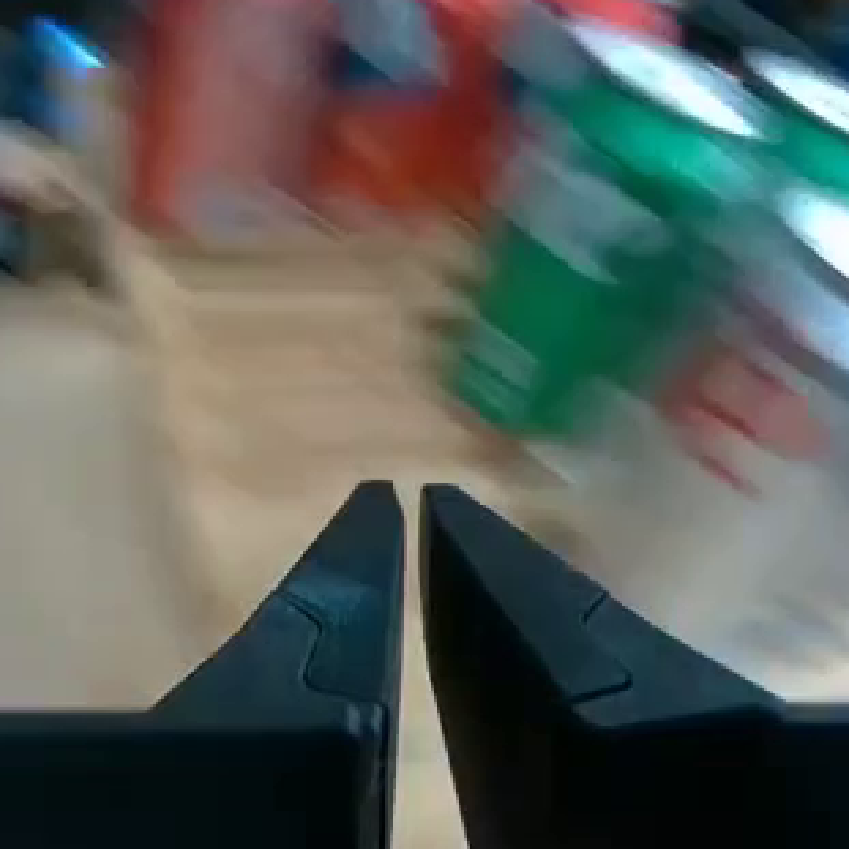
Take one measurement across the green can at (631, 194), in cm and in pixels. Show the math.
Physical span ≈ 12.2 cm
Opposite edges: (547, 434), (681, 53)
Span in pixels = √((681 − 547)² + (434 − 53)²) = 404 px
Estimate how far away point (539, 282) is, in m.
0.264
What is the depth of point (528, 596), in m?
0.075
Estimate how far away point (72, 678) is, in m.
0.372
